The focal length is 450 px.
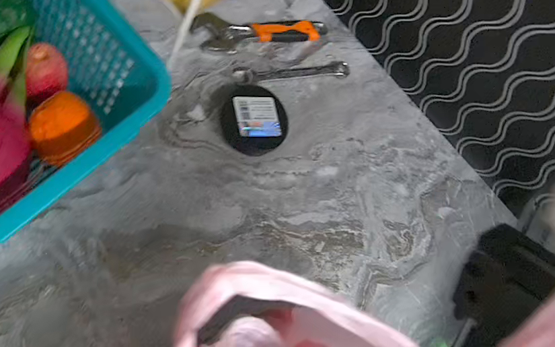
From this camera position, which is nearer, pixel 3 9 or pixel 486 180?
pixel 3 9

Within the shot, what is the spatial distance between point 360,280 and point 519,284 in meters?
0.344

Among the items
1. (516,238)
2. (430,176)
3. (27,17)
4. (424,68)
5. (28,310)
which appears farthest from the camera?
(424,68)

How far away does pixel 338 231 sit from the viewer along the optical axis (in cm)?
56.4

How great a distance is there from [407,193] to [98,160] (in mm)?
432

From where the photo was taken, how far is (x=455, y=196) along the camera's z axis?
2.235 feet

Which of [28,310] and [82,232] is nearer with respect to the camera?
[28,310]

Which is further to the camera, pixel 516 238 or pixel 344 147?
pixel 344 147

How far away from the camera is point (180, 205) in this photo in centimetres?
47.5

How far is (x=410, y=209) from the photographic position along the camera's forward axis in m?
0.633

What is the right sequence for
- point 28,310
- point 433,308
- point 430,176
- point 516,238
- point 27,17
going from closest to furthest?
point 516,238 < point 28,310 < point 27,17 < point 433,308 < point 430,176

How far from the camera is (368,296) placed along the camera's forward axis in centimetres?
55.0

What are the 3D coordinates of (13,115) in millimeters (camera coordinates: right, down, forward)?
(-222, -46, 346)

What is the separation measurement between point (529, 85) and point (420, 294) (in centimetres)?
29.4

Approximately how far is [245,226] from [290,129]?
0.468 ft

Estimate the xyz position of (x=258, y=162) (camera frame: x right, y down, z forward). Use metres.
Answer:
(-0.027, -0.012, 0.545)

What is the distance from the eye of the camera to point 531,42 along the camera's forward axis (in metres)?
0.637

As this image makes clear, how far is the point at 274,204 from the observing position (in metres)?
0.534

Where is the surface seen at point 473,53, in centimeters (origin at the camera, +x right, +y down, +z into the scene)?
(25.5, -14.9, 68.4)

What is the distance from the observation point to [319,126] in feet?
2.009

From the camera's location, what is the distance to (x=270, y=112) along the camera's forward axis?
1.811 ft

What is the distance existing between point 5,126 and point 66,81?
0.340 feet

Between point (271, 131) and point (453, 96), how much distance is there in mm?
330
